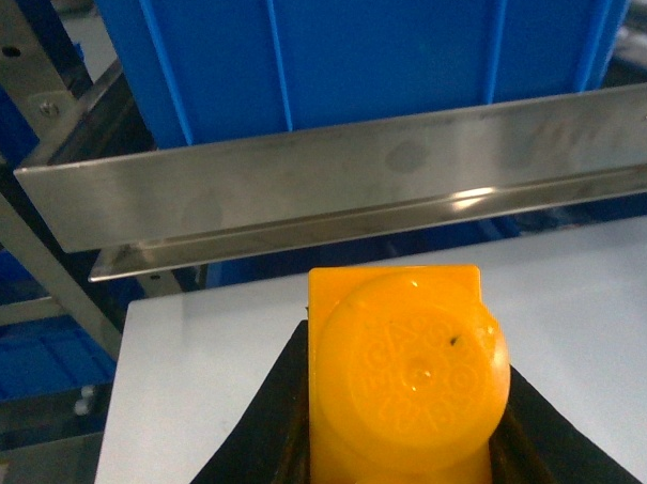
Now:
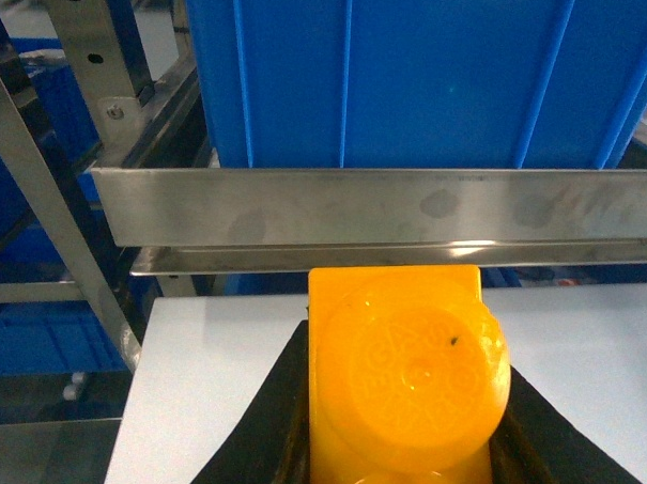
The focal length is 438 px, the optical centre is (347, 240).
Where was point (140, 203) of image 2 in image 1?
[79, 202]
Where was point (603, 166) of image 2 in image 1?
[584, 87]
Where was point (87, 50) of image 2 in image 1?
[0, 45]
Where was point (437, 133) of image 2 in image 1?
[391, 76]
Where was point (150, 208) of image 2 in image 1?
[91, 207]
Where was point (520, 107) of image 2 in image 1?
[480, 32]
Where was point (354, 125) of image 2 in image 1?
[295, 80]
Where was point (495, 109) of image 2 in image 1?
[452, 39]
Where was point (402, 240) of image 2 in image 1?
[374, 203]
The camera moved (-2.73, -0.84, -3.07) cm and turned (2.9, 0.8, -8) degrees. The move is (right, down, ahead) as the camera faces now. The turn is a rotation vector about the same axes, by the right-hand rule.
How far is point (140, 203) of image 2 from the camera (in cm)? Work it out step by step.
Match in image 1: (79, 202)
Lens distortion: small
Corrected for the turn = (79, 202) rotated by (-2.9, -0.8, 8) degrees = (78, 187)
Parallax in x = 78 − 140 = -62 px
Pixels from centre = 78 − 347 = -269 px
Depth = (focal length × move right − pixels from centre × move ahead) / parallax = (438 × (-2.73) − (-269) × (-3.07)) / (-62) = (-1195.74 − 825.83) / (-62) = -2021.57 / (-62) = 32.6 cm
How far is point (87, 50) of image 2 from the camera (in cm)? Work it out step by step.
Match in image 1: (0, 45)
Lens distortion: small
Corrected for the turn = (0, 45) rotated by (-2.9, -0.8, 8) degrees = (27, 23)
Parallax in x = 27 − 87 = -60 px
Pixels from centre = 27 − 347 = -320 px
Depth = (focal length × move right − pixels from centre × move ahead) / parallax = (438 × (-2.73) − (-320) × (-3.07)) / (-60) = (-1195.74 − 982.4) / (-60) = -2178.14 / (-60) = 36.3 cm
